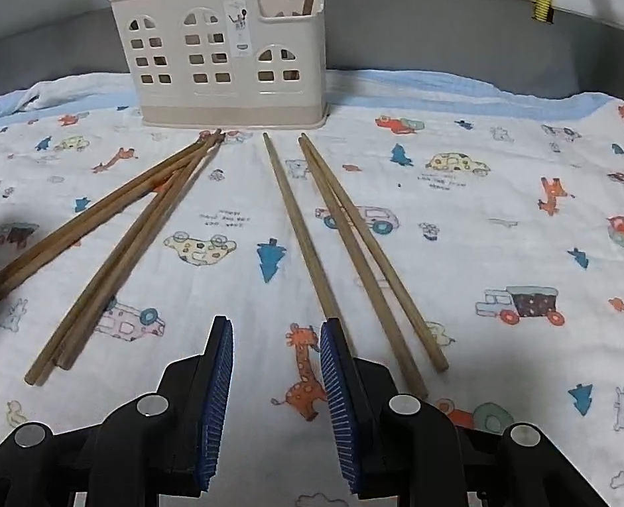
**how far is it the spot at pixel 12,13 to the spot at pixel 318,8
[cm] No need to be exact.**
Approx. 48 centimeters.

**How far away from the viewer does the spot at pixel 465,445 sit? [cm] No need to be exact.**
Approx. 7 centimeters.

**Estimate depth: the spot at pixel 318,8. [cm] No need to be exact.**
Approx. 30 centimeters.

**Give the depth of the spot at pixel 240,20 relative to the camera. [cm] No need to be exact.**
Approx. 29 centimeters.

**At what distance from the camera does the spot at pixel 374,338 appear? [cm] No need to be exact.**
Approx. 21 centimeters.

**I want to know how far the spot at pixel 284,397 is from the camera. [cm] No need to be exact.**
Approx. 19 centimeters.

